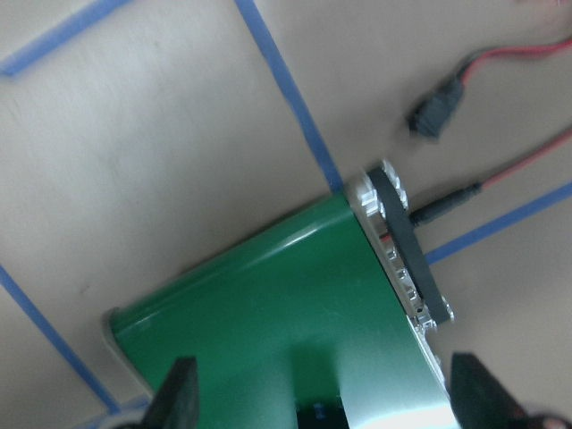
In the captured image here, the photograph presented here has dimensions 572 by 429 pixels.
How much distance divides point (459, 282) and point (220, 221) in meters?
0.181

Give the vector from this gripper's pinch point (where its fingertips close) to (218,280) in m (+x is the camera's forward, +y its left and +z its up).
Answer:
(0.061, 0.050, 0.023)

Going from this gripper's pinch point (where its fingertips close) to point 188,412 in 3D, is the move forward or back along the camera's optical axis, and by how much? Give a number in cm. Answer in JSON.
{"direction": "back", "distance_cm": 2.8}

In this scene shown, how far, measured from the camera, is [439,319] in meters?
0.269

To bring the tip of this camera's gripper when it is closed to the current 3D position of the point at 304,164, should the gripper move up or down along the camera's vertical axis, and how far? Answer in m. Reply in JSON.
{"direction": "up", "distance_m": 0.092}

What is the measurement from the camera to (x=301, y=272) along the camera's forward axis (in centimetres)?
22.1

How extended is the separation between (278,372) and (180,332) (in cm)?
6.1

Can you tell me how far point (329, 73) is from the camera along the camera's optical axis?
257 millimetres

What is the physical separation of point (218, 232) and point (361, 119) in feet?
0.402

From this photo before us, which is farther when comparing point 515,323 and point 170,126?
point 515,323

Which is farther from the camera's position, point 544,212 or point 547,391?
point 547,391

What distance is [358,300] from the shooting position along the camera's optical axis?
228 mm

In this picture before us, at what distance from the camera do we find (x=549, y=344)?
0.328 m

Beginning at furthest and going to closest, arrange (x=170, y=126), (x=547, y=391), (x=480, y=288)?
1. (x=547, y=391)
2. (x=480, y=288)
3. (x=170, y=126)

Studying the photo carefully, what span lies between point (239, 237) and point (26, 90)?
6.34 inches

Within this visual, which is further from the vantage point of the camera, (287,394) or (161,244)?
(161,244)

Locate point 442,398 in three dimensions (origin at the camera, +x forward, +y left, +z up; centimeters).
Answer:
(25.2, -9.4, -11.1)

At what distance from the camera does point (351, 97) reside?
26.2 centimetres

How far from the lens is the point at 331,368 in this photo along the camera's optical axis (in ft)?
0.793

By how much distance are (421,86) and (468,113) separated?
0.121 feet

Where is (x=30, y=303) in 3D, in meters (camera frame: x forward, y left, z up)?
(0.301, 0.188, -0.064)

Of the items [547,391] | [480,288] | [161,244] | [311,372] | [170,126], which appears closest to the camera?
[311,372]

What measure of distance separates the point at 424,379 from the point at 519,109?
0.181 meters

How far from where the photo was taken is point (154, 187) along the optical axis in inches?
10.90

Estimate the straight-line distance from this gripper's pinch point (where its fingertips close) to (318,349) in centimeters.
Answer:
7.9

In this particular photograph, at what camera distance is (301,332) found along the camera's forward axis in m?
0.233

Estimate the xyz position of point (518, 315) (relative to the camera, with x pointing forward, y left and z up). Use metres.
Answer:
(0.318, -0.177, -0.076)
